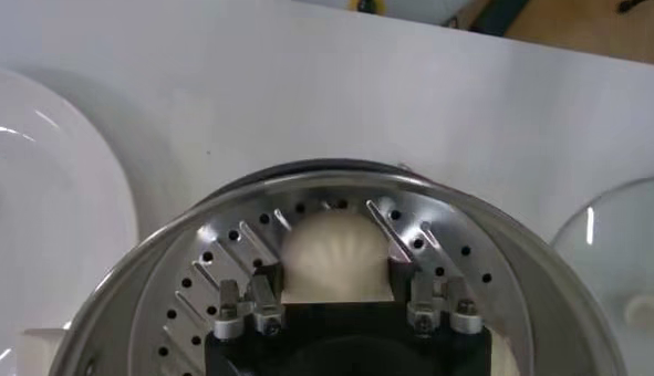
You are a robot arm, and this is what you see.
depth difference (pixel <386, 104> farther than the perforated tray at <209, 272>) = 132 mm.
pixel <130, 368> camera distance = 237 mm.
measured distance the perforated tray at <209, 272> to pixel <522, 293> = 210 mm.
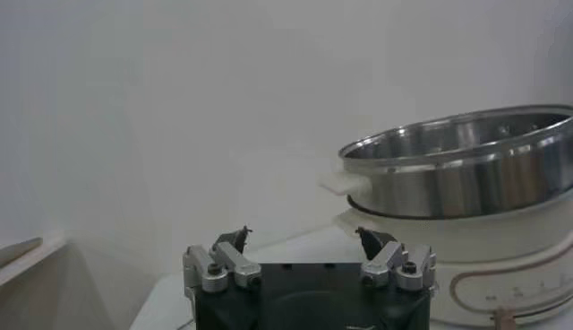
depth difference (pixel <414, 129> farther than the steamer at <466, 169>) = 248 mm.
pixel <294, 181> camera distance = 708 mm.
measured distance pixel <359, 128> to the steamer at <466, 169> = 422 mm.
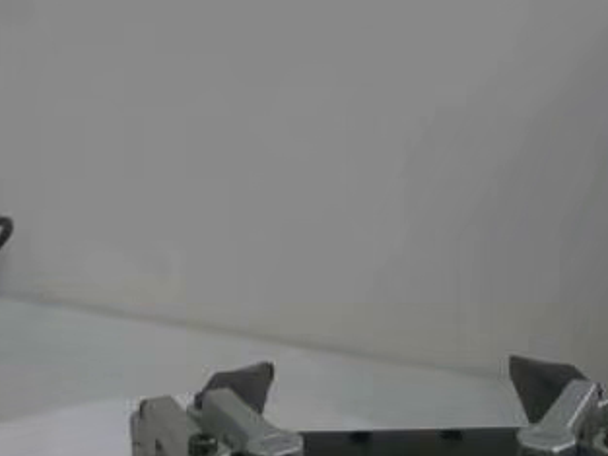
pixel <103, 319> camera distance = 526 mm.
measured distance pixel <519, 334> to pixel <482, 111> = 212 mm.
